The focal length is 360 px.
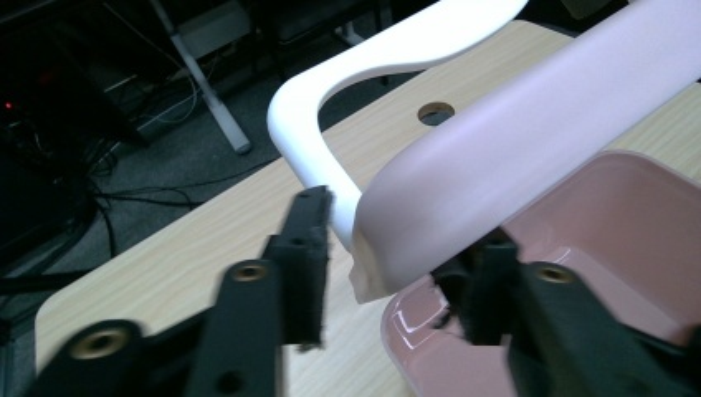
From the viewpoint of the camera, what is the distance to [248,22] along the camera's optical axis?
1590 mm

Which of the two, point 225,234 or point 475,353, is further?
point 225,234

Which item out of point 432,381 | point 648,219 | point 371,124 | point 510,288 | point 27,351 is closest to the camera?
point 510,288

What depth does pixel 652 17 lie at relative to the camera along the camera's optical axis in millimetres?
88

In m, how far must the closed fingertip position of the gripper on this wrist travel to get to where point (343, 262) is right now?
0.273

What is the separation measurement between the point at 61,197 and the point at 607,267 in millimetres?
1592

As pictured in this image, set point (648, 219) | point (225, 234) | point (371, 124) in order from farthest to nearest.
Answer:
point (371, 124) > point (225, 234) > point (648, 219)

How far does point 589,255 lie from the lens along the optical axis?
1.076 ft

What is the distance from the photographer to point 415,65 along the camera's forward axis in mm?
167

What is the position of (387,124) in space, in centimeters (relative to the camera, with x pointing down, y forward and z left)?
(-10.0, 49.1, -5.4)

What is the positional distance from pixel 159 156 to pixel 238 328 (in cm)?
175.5

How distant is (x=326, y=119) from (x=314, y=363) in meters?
1.289

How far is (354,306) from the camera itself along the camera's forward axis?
0.347 metres

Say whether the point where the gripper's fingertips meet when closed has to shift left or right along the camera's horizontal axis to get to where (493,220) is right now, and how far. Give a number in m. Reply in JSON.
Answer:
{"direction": "right", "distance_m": 0.021}

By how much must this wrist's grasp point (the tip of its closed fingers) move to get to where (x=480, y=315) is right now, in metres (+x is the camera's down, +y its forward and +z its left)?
(0.020, -0.033, -0.019)

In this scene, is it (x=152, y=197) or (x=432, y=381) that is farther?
(x=152, y=197)

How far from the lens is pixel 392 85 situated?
1.584 m

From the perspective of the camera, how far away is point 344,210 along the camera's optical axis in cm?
13.6

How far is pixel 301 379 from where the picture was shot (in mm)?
318

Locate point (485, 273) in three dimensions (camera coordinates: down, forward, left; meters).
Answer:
(0.016, 0.078, -0.030)

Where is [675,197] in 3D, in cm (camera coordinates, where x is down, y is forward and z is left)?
(0.0, 23.4, -21.5)

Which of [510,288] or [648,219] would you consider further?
[648,219]

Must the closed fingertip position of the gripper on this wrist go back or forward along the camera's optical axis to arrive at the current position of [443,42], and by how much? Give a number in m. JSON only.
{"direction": "forward", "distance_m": 0.055}

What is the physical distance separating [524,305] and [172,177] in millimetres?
1610

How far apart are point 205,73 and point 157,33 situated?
0.258 metres

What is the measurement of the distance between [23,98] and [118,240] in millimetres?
735

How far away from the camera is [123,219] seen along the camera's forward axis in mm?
1397
